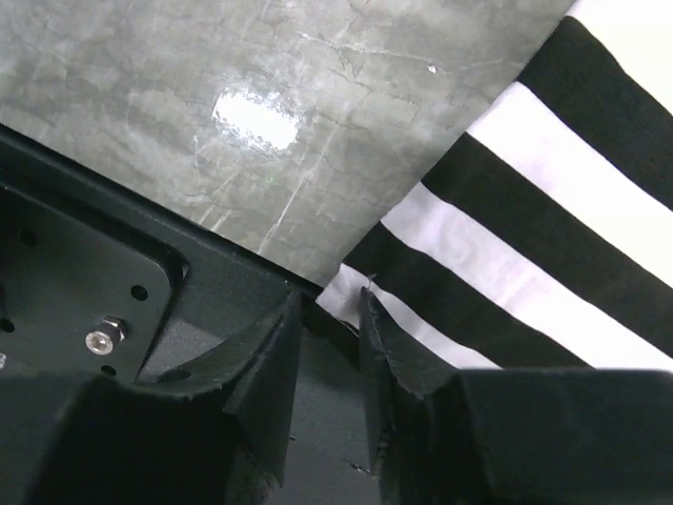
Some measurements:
the striped cloth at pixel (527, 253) z distance from camera	139mm
lateral correction for the striped cloth	Right by 67mm
